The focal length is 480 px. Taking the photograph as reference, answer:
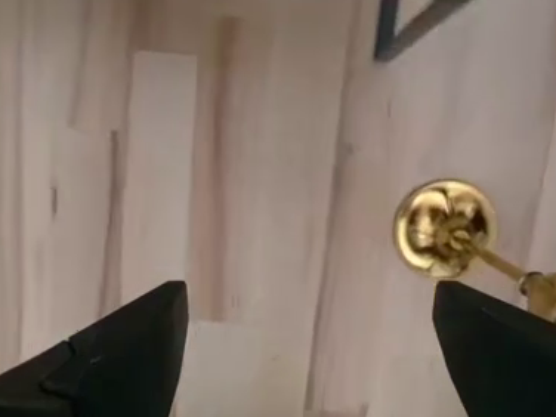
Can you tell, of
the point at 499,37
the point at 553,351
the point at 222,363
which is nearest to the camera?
the point at 553,351

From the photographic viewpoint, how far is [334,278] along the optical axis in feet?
1.076

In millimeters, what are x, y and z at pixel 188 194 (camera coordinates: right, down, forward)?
(-60, -9, 319)

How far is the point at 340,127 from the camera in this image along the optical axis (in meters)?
0.312

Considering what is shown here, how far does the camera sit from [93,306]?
13.00 inches

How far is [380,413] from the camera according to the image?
0.344 metres

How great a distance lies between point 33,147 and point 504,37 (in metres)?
0.311

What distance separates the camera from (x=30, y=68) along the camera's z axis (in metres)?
0.307

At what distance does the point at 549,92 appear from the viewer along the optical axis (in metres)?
0.309

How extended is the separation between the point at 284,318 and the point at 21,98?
0.748 ft

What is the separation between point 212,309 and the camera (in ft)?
1.086

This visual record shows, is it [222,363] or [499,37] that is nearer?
[499,37]

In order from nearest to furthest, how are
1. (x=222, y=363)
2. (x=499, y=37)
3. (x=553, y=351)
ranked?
(x=553, y=351) → (x=499, y=37) → (x=222, y=363)

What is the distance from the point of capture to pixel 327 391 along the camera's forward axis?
1.119 feet

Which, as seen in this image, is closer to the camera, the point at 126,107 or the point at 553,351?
the point at 553,351

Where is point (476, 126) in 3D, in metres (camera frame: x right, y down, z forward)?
(0.129, -0.053, 0.313)

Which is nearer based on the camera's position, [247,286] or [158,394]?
[158,394]

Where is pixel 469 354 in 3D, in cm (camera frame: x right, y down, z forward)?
(3.6, 2.8, 9.0)

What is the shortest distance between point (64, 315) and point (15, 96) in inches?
5.94

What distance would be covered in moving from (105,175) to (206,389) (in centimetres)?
16.7

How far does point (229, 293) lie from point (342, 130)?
133mm

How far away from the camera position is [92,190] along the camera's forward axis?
318 millimetres

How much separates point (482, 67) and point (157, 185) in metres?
0.223
